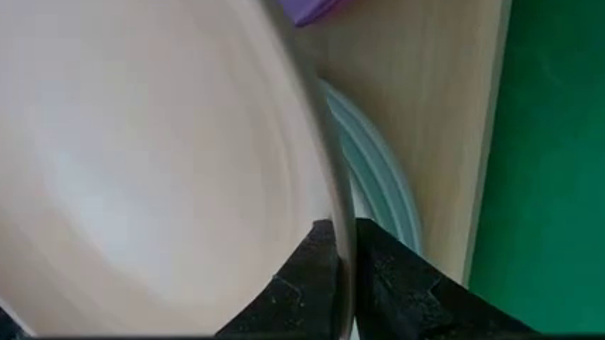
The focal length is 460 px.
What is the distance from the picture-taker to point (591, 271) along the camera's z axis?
0.234m

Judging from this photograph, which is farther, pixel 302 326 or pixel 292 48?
pixel 292 48

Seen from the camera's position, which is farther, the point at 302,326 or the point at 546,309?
the point at 546,309

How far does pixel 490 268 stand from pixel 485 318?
0.235 meters

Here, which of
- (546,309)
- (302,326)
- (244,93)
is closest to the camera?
(302,326)

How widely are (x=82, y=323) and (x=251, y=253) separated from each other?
0.295 ft

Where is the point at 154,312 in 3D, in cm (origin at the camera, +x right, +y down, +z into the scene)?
(-5.6, 5.4, 17.4)

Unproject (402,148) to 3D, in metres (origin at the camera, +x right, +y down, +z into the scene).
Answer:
(0.053, -0.011, 0.242)

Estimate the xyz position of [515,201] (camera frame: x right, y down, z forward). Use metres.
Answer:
(0.118, 0.017, 0.251)

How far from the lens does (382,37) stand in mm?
231

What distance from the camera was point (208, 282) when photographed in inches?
6.22

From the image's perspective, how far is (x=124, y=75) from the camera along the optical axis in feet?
0.436

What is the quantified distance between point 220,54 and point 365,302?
6.5 centimetres

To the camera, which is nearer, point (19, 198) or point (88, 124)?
point (88, 124)

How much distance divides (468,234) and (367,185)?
0.060 metres

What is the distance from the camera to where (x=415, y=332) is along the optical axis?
6.3 cm

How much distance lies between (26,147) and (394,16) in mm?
171

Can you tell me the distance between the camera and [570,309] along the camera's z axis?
0.248 metres

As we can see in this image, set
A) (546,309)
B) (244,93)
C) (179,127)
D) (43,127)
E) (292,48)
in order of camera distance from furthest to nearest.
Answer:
(546,309) → (43,127) → (179,127) → (244,93) → (292,48)

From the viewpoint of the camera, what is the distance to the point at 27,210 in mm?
184

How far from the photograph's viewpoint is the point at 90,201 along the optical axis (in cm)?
17.1

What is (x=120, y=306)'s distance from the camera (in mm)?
179

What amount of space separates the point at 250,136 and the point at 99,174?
73mm
